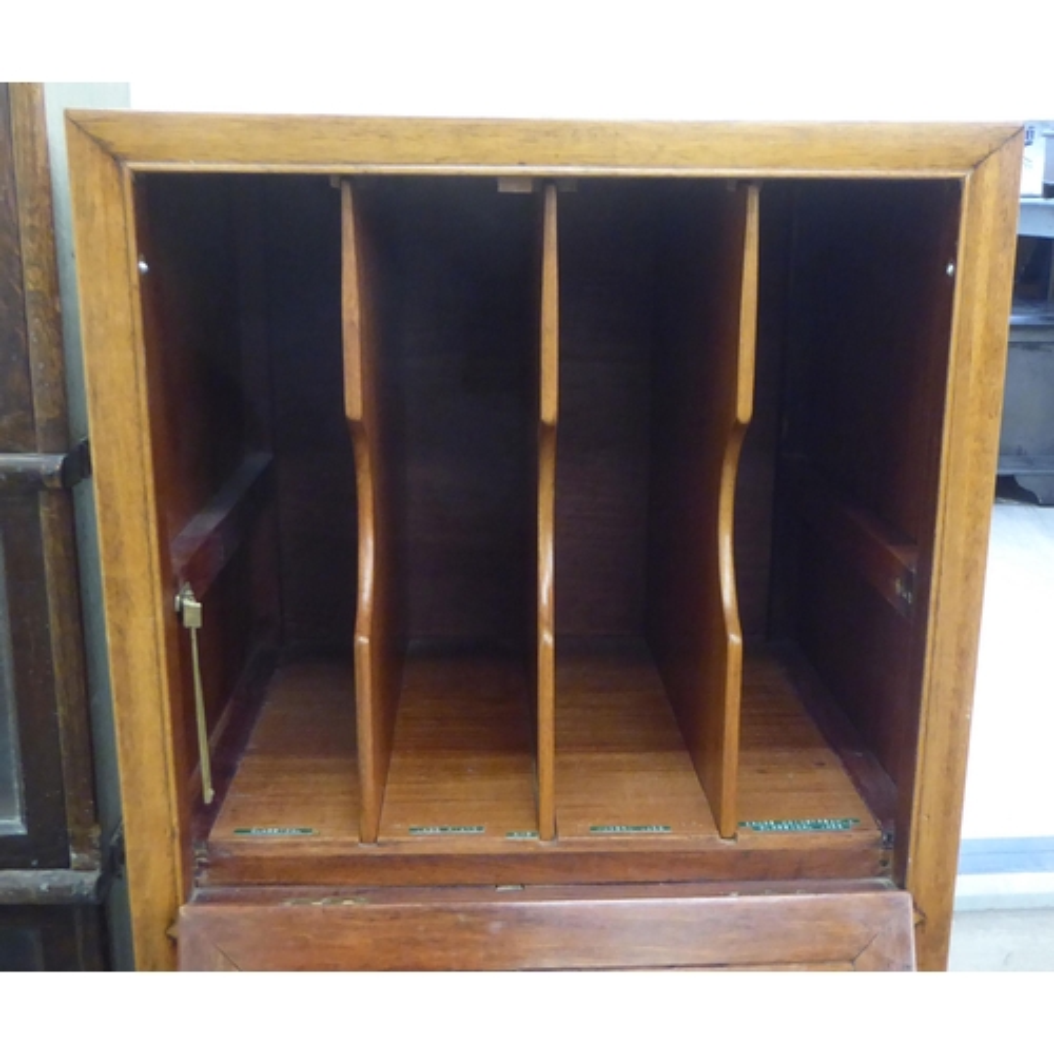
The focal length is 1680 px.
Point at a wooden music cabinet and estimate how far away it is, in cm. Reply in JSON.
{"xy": [540, 534], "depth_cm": 100.6}
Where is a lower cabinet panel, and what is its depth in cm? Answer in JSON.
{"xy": [553, 930], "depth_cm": 99.9}
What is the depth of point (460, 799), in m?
1.069
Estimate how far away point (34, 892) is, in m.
1.155
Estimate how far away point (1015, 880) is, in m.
1.398
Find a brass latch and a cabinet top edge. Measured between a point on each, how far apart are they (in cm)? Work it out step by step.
Brass latch: pixel (194, 625), depth ≈ 98.1 cm
Cabinet top edge: pixel (532, 144), depth ≈ 90.8 cm
Gap across the image ≈ 32.9 cm
Depth gap = 98.1 − 90.8 = 7.3 cm
Total distance = √(gap across the image² + depth gap²) = √(32.9² + 7.3²) = 33.7 cm
